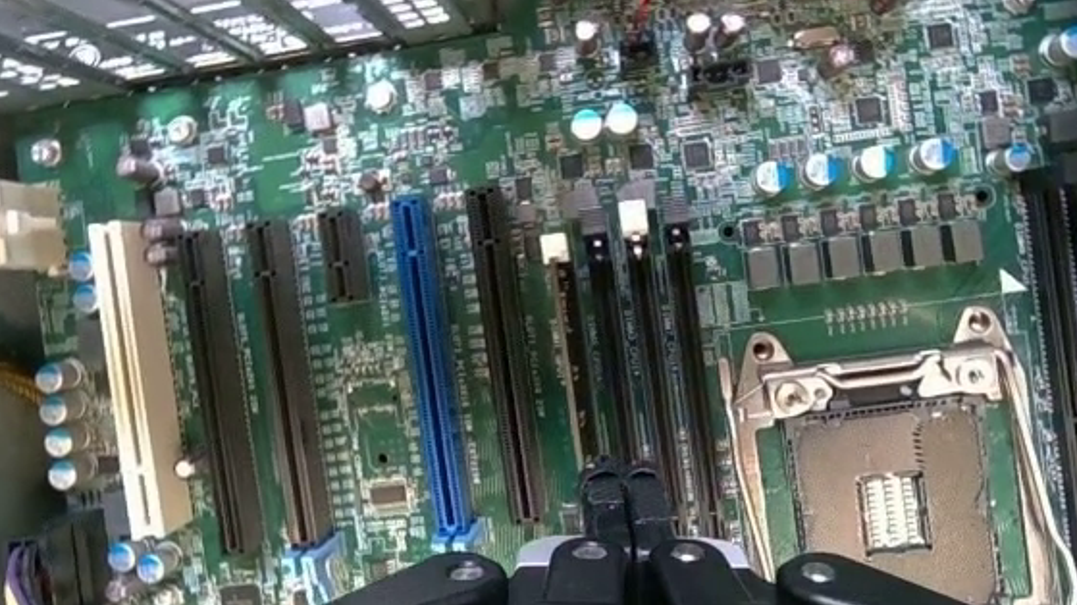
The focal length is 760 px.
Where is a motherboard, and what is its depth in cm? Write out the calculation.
Location: (394, 288)
Edges: (53, 277), (1038, 253)
Size in the image = √((1038 − 53)² + (277 − 253)²) = 985 px
Real size ≈ 27.3 cm
Distance = focal length × real size / size in the image = 760 × 27.3 / 985 = 21.1 cm
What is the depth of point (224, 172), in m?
0.21
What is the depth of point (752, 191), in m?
0.20
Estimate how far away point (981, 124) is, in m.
0.20
